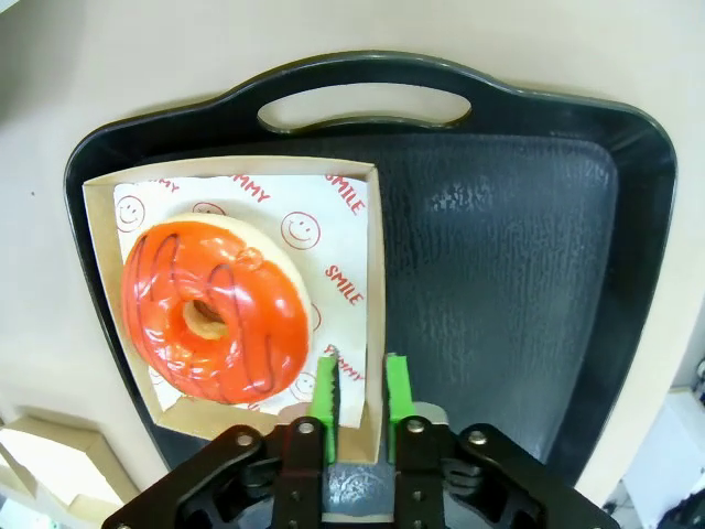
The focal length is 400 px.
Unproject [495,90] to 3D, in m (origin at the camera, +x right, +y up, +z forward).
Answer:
(0.052, 0.067, 0.131)

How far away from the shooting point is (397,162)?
0.167 meters

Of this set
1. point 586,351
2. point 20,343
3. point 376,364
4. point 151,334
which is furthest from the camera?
point 20,343

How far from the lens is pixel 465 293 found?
0.192 metres

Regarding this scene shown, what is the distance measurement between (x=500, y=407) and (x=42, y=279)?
1.011 feet

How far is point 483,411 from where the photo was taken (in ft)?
0.742

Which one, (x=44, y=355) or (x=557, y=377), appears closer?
(x=557, y=377)

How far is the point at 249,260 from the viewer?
0.489 ft

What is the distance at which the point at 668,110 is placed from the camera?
14.8 cm

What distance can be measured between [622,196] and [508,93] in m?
0.088

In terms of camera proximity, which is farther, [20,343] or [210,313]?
[20,343]

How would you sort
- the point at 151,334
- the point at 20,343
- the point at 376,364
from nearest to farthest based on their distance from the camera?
the point at 151,334 < the point at 376,364 < the point at 20,343

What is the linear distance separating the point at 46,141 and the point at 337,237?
0.179m

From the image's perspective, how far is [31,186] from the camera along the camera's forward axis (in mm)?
183

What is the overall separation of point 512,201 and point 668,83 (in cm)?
11.3

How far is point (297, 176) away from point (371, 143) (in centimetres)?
3.7

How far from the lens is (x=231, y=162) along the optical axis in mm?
148

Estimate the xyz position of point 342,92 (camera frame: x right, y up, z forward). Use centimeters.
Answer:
(-0.5, 7.5, 15.4)

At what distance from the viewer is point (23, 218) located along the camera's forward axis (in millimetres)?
192

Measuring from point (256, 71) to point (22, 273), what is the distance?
21.3 centimetres

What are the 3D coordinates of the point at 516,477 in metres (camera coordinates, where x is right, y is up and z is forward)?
(0.037, -0.047, 0.078)

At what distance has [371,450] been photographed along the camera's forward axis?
0.621 feet
